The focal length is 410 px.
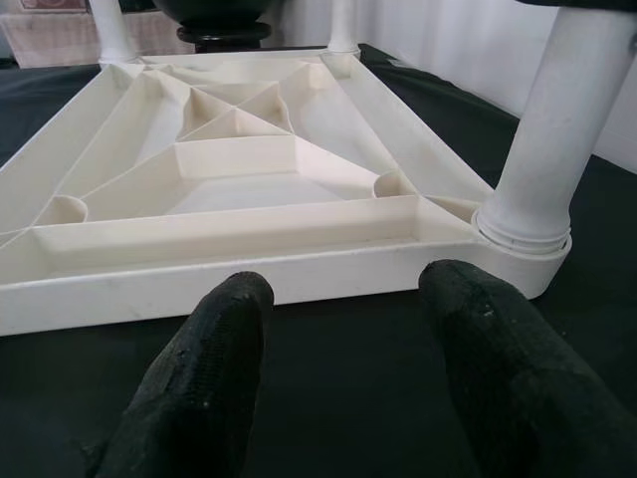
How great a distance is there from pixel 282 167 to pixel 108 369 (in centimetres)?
18.8

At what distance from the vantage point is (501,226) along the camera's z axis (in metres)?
0.203

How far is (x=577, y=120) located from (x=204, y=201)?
222mm

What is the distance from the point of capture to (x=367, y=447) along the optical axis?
0.153 metres

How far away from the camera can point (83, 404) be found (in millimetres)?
175

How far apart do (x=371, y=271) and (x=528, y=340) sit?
0.142 metres

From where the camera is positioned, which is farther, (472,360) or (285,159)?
(285,159)

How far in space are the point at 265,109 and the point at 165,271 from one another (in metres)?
0.256

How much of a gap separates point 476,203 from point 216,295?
0.625ft

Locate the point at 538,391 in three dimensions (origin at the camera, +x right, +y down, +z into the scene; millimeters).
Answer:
(32, 22, 58)

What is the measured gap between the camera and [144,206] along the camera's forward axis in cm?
26.6

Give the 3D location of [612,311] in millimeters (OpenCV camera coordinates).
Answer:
(164, 41, 224)

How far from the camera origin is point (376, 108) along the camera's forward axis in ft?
1.392

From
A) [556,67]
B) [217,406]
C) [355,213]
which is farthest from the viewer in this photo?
[355,213]

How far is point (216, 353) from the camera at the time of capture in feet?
0.221

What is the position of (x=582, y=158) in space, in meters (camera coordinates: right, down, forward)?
(0.118, -0.035, 0.179)

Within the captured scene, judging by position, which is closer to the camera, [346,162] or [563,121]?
[563,121]

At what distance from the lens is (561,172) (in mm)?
181

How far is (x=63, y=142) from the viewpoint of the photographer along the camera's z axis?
0.296 meters

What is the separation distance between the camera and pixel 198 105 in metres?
0.383

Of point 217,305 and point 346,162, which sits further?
point 346,162

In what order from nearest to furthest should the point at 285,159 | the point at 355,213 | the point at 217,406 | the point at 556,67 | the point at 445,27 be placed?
1. the point at 217,406
2. the point at 556,67
3. the point at 355,213
4. the point at 285,159
5. the point at 445,27

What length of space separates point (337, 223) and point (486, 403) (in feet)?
0.561
